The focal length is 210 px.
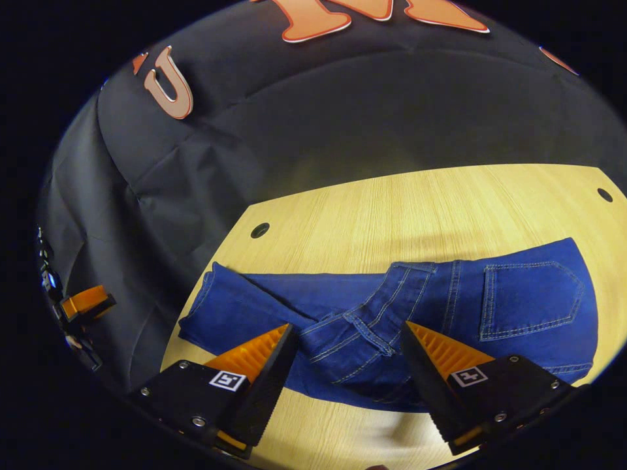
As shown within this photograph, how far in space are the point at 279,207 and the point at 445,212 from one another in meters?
0.408

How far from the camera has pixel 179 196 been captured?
0.567m

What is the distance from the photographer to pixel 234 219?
0.675 meters

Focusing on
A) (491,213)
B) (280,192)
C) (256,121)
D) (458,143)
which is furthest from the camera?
(280,192)

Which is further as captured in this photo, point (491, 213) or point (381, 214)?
point (381, 214)

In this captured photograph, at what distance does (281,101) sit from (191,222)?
521mm

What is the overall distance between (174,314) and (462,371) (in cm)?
90.6

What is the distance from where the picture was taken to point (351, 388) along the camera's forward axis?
141 millimetres

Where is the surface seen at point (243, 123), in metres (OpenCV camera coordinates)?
(-0.166, -0.282, 0.392)

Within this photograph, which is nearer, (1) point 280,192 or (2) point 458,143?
(2) point 458,143

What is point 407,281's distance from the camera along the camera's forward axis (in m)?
0.223

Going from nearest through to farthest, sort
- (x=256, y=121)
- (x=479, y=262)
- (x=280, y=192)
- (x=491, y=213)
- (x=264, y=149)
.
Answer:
(x=479, y=262)
(x=491, y=213)
(x=256, y=121)
(x=264, y=149)
(x=280, y=192)

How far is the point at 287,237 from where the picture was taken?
44.2cm

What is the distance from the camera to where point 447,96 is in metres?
0.230

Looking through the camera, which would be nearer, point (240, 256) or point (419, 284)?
point (419, 284)

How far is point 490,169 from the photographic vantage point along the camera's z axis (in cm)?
30.8

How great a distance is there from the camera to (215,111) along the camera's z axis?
36.5 cm

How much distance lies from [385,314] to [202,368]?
0.593ft

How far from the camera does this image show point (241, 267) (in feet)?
1.447

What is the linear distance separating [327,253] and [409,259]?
0.455ft

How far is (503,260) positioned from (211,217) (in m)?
0.747

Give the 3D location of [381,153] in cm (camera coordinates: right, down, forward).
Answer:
(13.8, -19.6, 39.2)

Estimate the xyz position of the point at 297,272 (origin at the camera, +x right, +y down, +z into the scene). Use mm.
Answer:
(-28, 72, 352)
